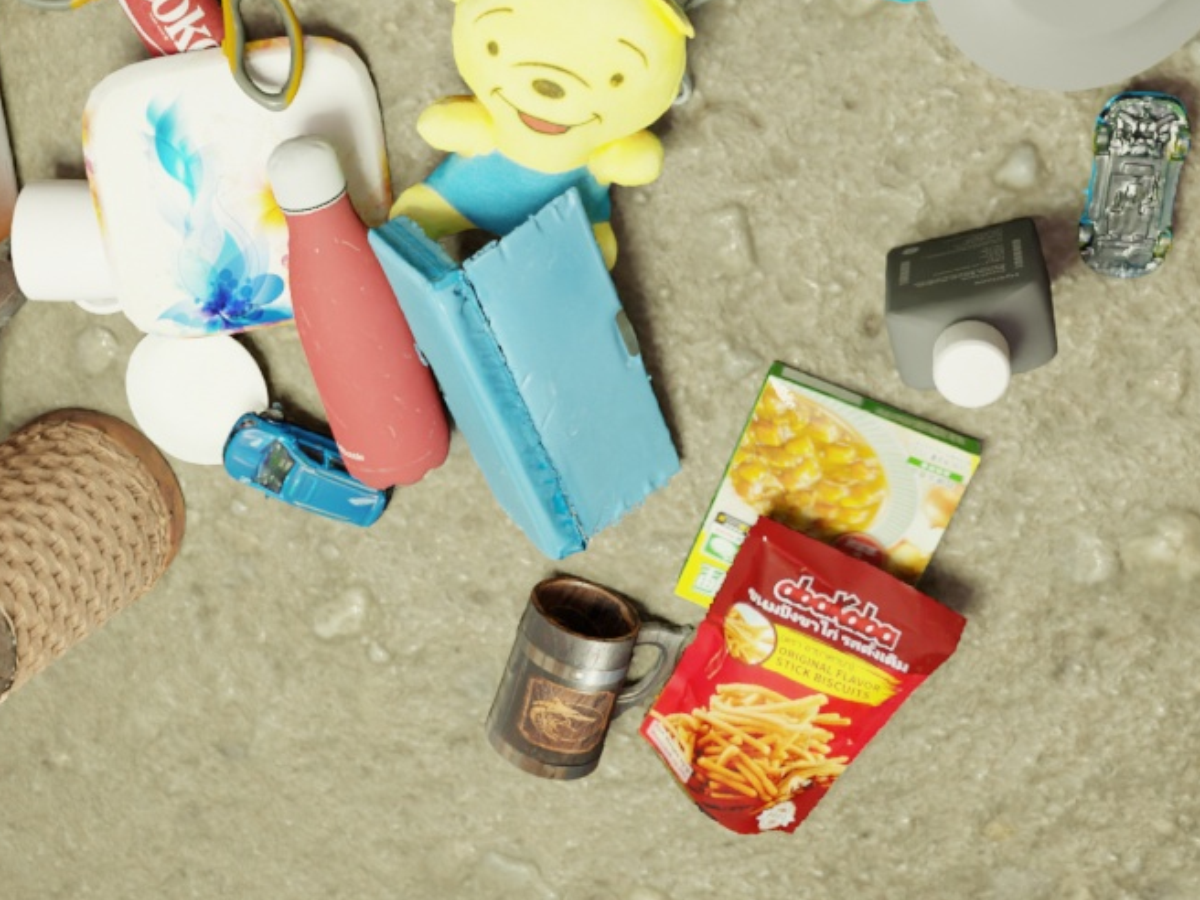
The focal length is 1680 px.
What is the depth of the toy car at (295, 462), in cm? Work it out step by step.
Edge pixels: (226, 440), (388, 500)
True span: about 11.6 cm
Span in pixels = sqrt((388 - 226)^2 + (500 - 440)^2) = 173 px
Distance from the camera = focal length * true span / span in pixels = 1680 * 11.6 / 173 = 112.6 cm
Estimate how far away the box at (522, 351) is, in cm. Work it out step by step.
Edge pixels: (402, 217), (554, 559)
True span: about 22.7 cm
Span in pixels = sqrt((554 - 402)^2 + (559 - 217)^2) = 374 px
Distance from the camera = focal length * true span / span in pixels = 1680 * 22.7 / 374 = 102.0 cm
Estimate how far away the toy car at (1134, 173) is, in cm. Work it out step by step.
Edge pixels: (1149, 91), (1120, 278)
True span: about 10.4 cm
Span in pixels = sqrt((1149 - 1120)^2 + (278 - 91)^2) = 189 px
Distance from the camera = focal length * true span / span in pixels = 1680 * 10.4 / 189 = 92.4 cm
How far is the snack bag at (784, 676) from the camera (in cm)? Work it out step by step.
Edge pixels: (867, 563), (721, 825)
True span: about 18.9 cm
Span in pixels = sqrt((867 - 721)^2 + (825 - 563)^2) = 300 px
Distance from the camera = focal length * true span / span in pixels = 1680 * 18.9 / 300 = 105.8 cm
